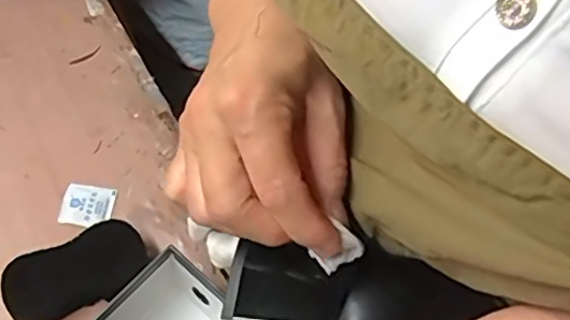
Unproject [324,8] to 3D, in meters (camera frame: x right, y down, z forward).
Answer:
(0.013, -0.058, 0.254)

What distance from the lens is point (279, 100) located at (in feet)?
0.893

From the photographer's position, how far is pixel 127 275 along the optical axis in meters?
0.575

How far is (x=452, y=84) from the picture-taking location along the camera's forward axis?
233 mm

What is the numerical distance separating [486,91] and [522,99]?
0.035 ft

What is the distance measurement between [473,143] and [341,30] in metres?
0.061

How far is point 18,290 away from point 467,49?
44.3cm

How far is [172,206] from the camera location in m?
0.606

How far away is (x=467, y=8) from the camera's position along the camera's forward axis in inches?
8.84

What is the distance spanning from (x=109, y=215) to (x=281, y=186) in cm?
37.1

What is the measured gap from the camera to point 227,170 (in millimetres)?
279

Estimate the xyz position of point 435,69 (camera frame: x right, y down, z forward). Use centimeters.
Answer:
(4.8, -3.1, 23.6)

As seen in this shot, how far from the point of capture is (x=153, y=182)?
2.032 ft

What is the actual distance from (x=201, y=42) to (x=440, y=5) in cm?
70.0

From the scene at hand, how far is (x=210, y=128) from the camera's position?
28.2 cm

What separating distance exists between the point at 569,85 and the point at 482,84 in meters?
0.024

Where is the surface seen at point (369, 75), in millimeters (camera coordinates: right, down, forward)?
(29, -31, 251)

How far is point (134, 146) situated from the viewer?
63.9 centimetres
